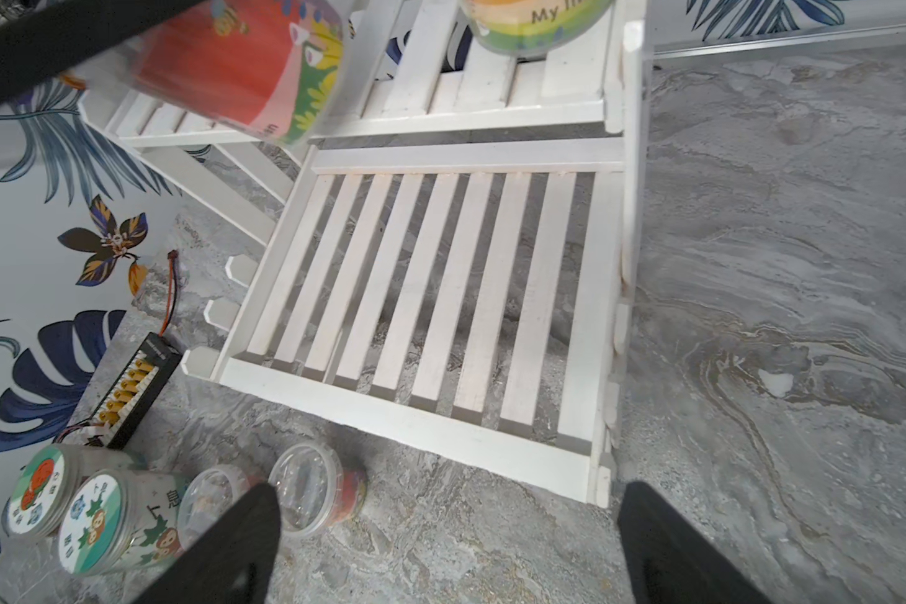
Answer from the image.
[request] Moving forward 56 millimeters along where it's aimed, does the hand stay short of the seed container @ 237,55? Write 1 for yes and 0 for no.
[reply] 1
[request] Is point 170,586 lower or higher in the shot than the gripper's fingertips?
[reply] Lower.
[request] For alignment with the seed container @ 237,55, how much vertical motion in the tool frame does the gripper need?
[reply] 86 millimeters up.
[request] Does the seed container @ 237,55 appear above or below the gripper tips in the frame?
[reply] Above.
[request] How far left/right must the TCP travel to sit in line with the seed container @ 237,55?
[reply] 65 millimeters left.
